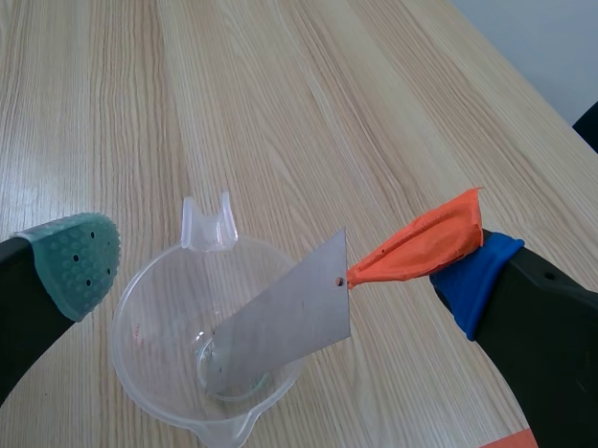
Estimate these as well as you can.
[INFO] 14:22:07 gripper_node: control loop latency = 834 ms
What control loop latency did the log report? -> 834 ms
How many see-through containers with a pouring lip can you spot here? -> There is one see-through container.
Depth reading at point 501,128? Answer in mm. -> 384
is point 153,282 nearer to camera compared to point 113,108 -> Yes
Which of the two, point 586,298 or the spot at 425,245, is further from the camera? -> spot at 425,245
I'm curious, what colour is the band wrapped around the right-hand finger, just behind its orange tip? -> The band is blue.
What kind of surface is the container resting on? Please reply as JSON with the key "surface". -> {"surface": "light wood-grain tabletop"}
